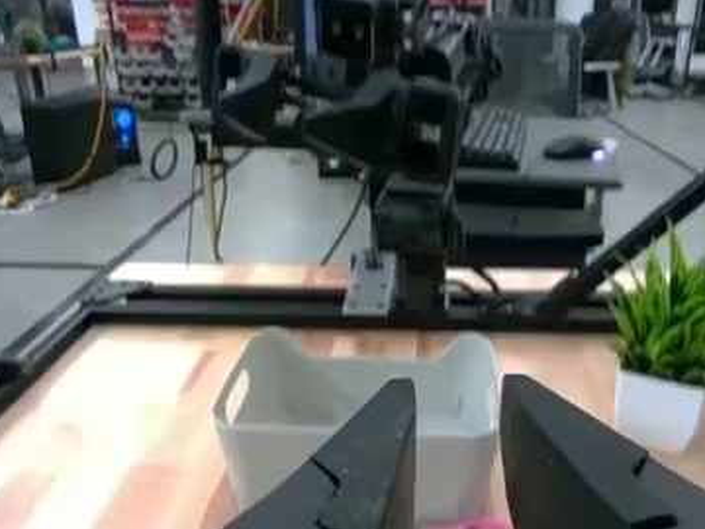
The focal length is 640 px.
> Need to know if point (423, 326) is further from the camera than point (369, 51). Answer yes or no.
Yes.
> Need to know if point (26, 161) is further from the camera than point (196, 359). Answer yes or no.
Yes.
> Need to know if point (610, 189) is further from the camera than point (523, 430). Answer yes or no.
Yes.
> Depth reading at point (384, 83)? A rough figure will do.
415 mm or so.
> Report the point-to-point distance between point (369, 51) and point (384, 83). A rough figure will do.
That's roughly 41 mm.
